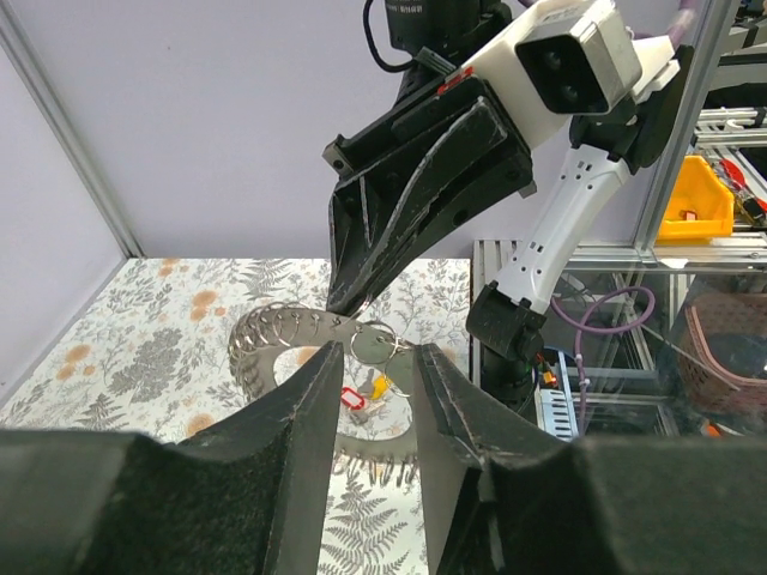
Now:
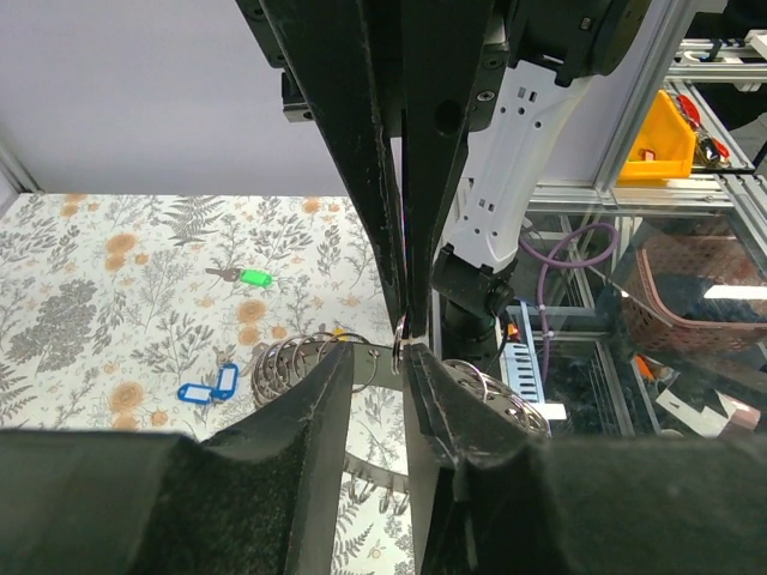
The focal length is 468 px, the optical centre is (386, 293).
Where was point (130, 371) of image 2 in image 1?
[204, 405]
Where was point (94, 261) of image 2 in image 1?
[181, 313]
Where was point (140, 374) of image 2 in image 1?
[213, 407]
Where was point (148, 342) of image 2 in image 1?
[220, 380]
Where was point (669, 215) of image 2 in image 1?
[714, 271]
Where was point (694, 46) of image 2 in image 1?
[737, 114]
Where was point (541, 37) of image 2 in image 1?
moved
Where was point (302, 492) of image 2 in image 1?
on the gripper
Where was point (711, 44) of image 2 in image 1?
[755, 112]
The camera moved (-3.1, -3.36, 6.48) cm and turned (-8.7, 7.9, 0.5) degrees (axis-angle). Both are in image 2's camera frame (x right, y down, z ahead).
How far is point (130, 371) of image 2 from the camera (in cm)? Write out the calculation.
In image 1: (204, 405)
Lens distortion: small
With the camera's turn undone = (204, 405) rotated by (8.7, -7.9, -0.5) degrees = (132, 339)
Shift in y = 339 − 371 = -32 px
Pixels from centre = 339 − 293 = 46 px
Depth = (focal length × move down − pixels from centre × move ahead) ÷ shift = (468 × (-3.36) − 46 × 6.48) ÷ (-32) = (-1572.48 − 298.08) ÷ (-32) = -1870.56 ÷ (-32) = 58.5 cm
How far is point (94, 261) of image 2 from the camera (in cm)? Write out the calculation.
In image 1: (181, 313)
Lens distortion: small
With the camera's turn undone = (181, 313) rotated by (8.7, -7.9, -0.5) degrees = (97, 243)
Shift in y = 243 − 261 = -18 px
Pixels from centre = 243 − 293 = -50 px
Depth = (focal length × move down − pixels from centre × move ahead) ÷ shift = (468 × (-3.36) − (-50) × 6.48) ÷ (-18) = (-1572.48 − (-324)) ÷ (-18) = -1248.48 ÷ (-18) = 69.4 cm
